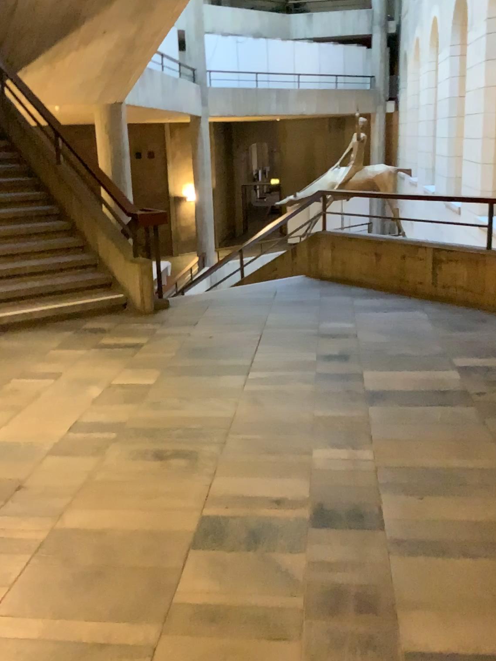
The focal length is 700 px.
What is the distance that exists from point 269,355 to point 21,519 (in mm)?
2399

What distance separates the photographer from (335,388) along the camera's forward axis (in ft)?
14.2

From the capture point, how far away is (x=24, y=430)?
3879mm

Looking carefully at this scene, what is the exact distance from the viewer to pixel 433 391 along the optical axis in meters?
4.20

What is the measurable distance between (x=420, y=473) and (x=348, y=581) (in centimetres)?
89

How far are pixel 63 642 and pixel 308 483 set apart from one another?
132 cm

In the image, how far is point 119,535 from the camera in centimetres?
283

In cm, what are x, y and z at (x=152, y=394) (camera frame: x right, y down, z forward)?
(-60, 40, 435)

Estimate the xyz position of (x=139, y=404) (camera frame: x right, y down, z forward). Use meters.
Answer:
(-0.65, 0.45, 4.19)

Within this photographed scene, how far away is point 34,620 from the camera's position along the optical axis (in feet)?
7.70

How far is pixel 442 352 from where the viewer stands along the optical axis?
16.2 feet

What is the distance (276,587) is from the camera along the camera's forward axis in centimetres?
248

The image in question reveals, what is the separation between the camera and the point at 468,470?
10.7 feet

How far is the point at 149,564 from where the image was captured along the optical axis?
8.64ft

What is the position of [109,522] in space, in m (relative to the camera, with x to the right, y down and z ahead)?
(-0.58, 0.80, 2.93)

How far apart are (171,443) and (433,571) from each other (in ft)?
5.13
